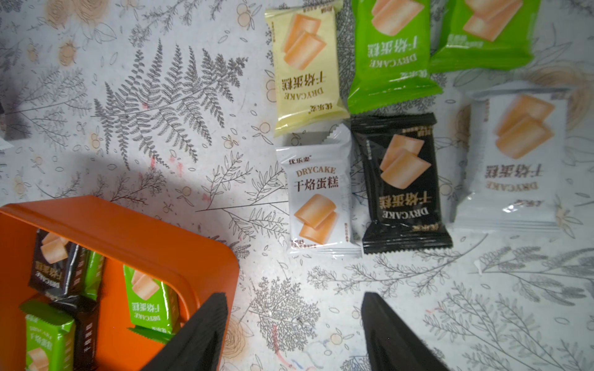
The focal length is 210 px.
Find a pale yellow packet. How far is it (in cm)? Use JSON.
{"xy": [304, 27], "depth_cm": 13.9}
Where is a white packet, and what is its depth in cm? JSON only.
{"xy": [518, 112], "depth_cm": 11.8}
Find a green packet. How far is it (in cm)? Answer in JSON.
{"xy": [487, 28], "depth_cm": 12.1}
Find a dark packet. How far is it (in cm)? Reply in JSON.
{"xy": [394, 141], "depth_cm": 13.5}
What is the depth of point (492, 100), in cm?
11.9
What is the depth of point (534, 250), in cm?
13.6
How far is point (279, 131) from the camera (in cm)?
15.4
